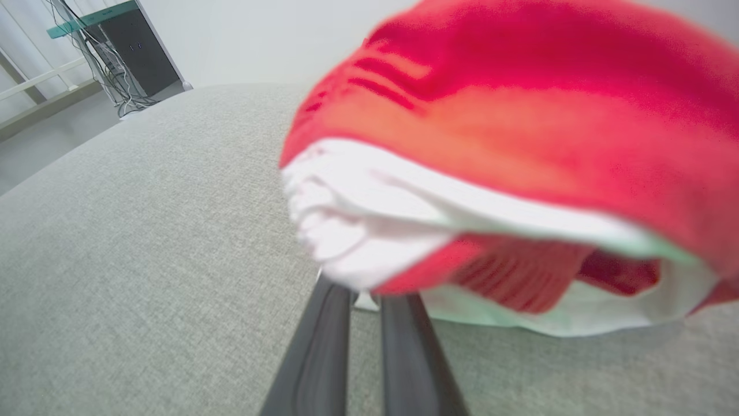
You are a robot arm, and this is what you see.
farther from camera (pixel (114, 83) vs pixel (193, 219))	pixel (114, 83)
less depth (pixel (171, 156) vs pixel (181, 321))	pixel (181, 321)
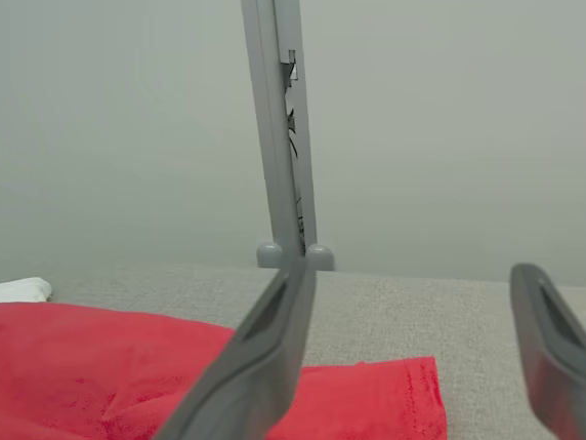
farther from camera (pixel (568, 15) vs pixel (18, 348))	pixel (568, 15)
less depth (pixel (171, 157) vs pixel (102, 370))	pixel (102, 370)
